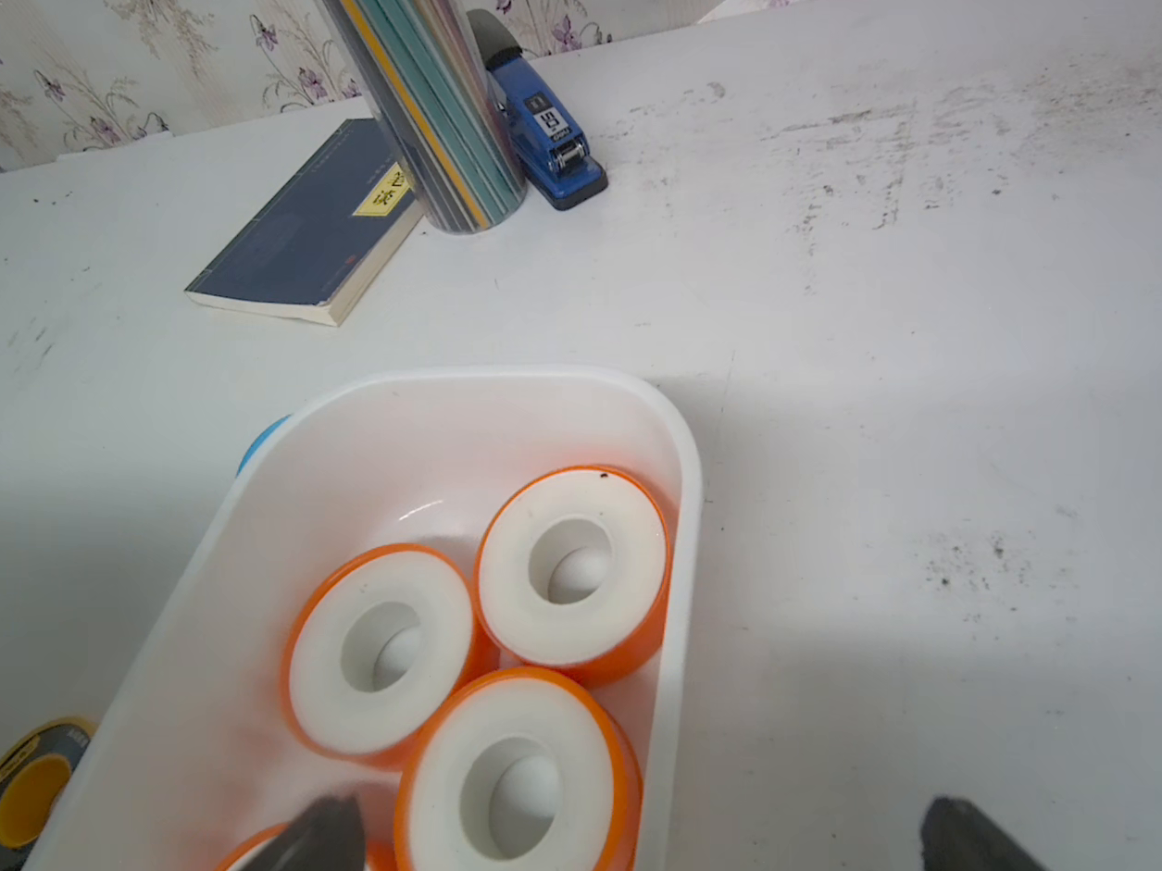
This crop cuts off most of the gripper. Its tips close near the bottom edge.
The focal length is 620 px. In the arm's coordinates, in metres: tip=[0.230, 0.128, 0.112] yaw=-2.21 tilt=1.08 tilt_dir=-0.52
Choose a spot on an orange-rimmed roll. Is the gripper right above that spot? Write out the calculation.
Orange-rimmed roll: at (519, 788)
Going straight down, the gripper lands at: (674, 861)
Gap right in the image ≈ -0.058 m
Gap up in the image ≈ 0.024 m
Image right, in the arm's axes = (cos(yaw), sin(yaw)) = (cos(-2.21), sin(-2.21)) = (-0.597, -0.803)
Image up, in the arm's axes = (-sin(yaw), cos(yaw)) = (0.803, -0.597)
Move = gap right × image right + gap up × image up = -0.058 × (-0.597, -0.803) + 0.024 × (0.803, -0.597) = (0.054, 0.032) m
New position = tip + move = (0.230, 0.128) + (0.054, 0.032) = (0.284, 0.160) m
Length of the move = √(0.054² + 0.032²) = 0.063 m
Lined up (within 0.02 m)? 0.063 ≥ 0.02, so no
